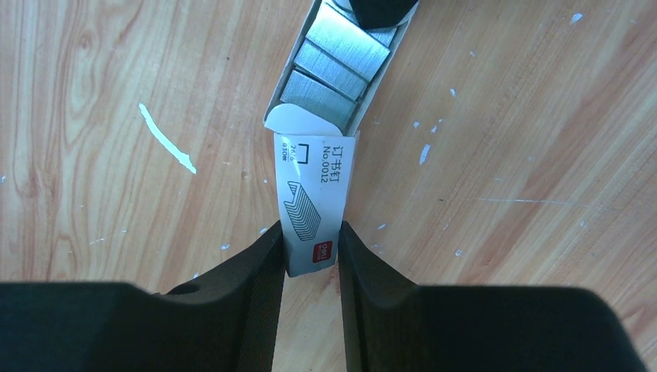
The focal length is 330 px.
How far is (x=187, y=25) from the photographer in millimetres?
120

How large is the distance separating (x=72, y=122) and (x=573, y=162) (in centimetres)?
20.9

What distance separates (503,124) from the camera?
13.3 cm

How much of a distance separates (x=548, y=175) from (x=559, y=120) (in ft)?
0.08

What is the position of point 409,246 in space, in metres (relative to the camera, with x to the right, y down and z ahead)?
(0.040, 0.029, 0.157)

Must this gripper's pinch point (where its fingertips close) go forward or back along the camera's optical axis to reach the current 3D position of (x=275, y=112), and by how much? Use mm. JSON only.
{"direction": "back", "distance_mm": 35}

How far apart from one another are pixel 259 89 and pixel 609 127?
0.14 m

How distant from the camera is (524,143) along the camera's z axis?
0.14m

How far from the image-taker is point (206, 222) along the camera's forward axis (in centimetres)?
15.3

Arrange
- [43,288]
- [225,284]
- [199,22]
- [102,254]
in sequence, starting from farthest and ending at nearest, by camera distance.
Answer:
1. [102,254]
2. [199,22]
3. [225,284]
4. [43,288]

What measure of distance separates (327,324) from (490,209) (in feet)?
0.33

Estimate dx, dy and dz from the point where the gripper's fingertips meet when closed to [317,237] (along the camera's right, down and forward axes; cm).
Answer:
(0.3, 0.1, -2.3)

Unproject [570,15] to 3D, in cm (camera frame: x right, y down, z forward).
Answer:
(8.7, -6.0, 11.7)

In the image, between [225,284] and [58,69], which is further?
[58,69]

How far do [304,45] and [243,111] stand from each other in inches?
1.52

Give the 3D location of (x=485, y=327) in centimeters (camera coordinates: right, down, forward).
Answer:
(1.5, 1.3, 3.1)

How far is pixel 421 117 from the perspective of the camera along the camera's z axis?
0.435 ft

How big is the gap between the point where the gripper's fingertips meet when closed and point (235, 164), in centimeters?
4.3

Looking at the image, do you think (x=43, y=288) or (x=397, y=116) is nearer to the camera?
(x=43, y=288)

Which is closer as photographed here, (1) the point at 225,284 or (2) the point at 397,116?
(1) the point at 225,284

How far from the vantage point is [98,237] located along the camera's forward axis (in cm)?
15.7

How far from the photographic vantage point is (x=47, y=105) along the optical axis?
132 mm

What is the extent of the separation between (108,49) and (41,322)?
0.408ft

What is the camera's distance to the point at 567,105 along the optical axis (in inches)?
5.11

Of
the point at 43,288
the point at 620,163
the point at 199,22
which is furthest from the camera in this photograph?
the point at 620,163

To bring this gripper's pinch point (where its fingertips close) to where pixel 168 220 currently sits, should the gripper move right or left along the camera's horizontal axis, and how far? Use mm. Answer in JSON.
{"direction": "left", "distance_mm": 66}

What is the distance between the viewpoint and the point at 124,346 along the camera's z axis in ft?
0.11
